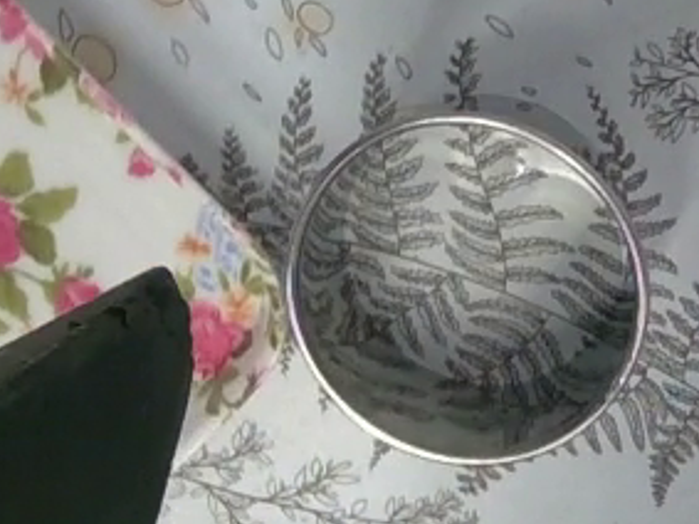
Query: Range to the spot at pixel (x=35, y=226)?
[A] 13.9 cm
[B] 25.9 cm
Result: [B] 25.9 cm
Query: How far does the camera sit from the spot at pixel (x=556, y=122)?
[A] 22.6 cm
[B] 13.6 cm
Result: [A] 22.6 cm
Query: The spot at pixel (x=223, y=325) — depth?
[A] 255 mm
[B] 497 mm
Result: [A] 255 mm
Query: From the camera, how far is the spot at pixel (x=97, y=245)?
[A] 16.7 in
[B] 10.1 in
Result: [B] 10.1 in
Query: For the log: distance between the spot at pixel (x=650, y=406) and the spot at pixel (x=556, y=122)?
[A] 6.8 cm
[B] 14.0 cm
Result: [A] 6.8 cm
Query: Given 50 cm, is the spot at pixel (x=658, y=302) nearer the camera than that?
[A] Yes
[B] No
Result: [A] Yes
